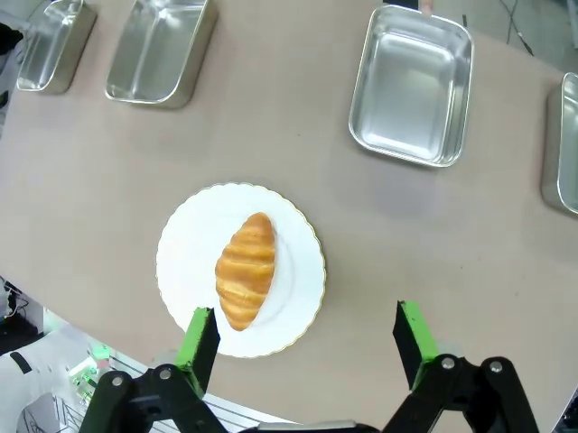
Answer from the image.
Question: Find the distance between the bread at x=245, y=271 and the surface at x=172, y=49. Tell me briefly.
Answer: Roughly 33cm.

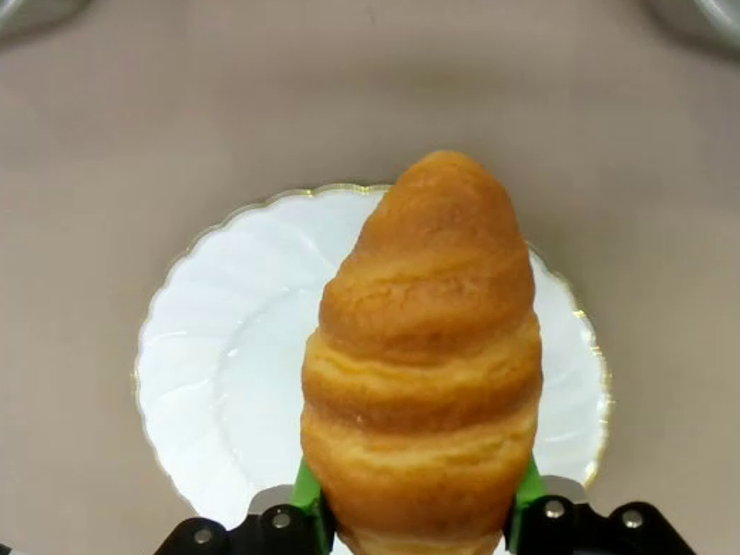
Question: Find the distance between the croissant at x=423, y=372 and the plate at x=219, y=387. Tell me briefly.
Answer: Roughly 15cm.

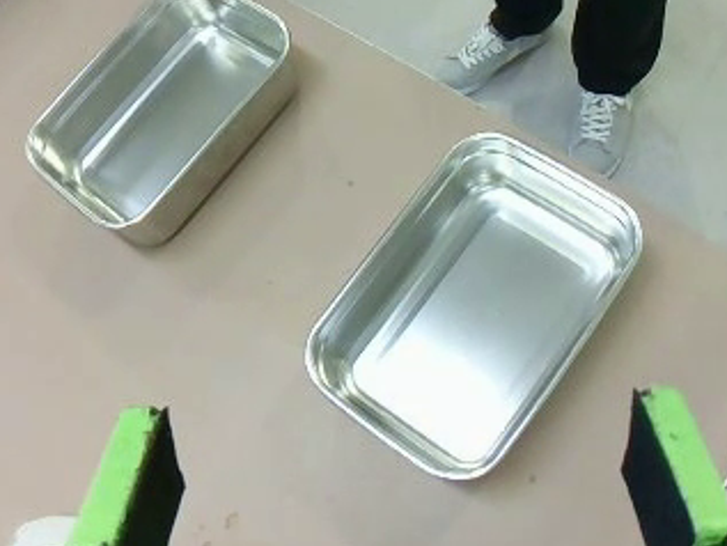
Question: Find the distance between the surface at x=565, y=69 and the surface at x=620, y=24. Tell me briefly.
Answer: Roughly 31cm.

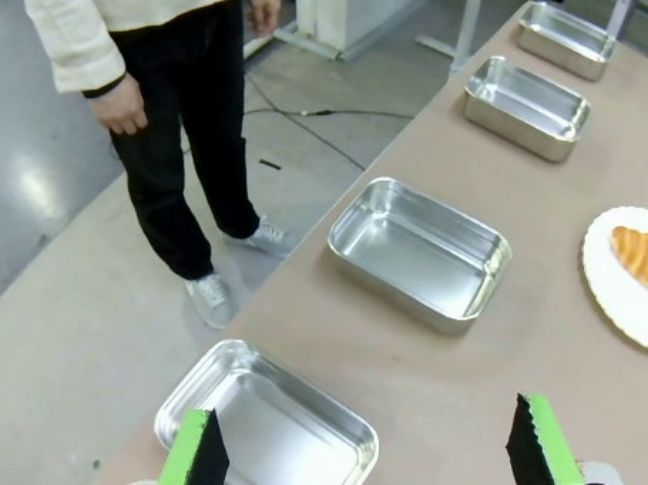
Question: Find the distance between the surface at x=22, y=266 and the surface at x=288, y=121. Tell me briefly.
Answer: Roughly 118cm.

